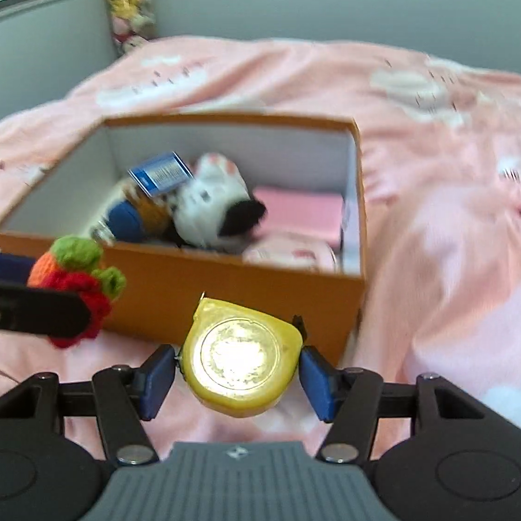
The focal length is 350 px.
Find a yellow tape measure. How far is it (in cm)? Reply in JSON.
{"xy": [241, 359], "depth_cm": 13.2}
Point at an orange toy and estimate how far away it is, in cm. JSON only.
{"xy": [76, 272], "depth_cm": 13.1}
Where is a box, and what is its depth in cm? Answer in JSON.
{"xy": [245, 292], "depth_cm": 20.6}
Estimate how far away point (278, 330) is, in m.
0.140
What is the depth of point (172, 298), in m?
0.229
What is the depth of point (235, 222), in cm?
30.8
